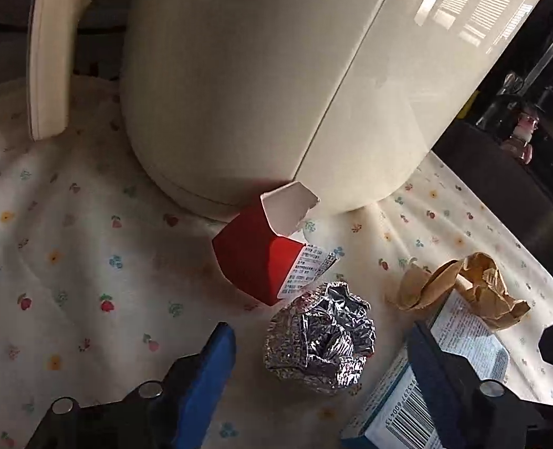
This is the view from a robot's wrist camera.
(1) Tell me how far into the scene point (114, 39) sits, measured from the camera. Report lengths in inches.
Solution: 8.1
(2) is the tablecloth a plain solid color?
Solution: No, it's patterned.
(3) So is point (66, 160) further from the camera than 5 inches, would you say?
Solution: yes
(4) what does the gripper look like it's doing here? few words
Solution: Picking up the crumpled foil ball, probably clearing trash.
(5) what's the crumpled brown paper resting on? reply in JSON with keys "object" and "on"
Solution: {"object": "crumpled brown paper", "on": "box with a barcode"}
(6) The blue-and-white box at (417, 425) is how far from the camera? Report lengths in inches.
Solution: 4.1
